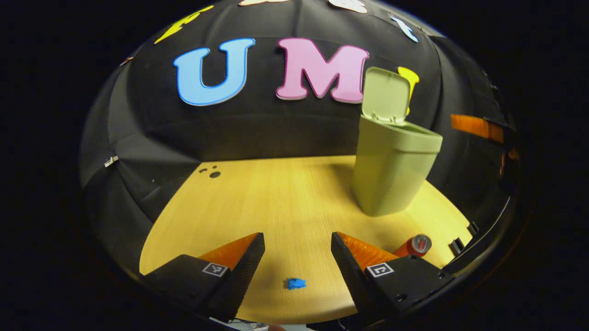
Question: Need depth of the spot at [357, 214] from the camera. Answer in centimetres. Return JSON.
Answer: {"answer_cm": 39.1}

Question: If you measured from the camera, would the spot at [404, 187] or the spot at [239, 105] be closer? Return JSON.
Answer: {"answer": "spot at [404, 187]"}

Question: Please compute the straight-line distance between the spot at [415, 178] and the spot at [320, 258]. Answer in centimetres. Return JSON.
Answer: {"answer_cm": 32.0}

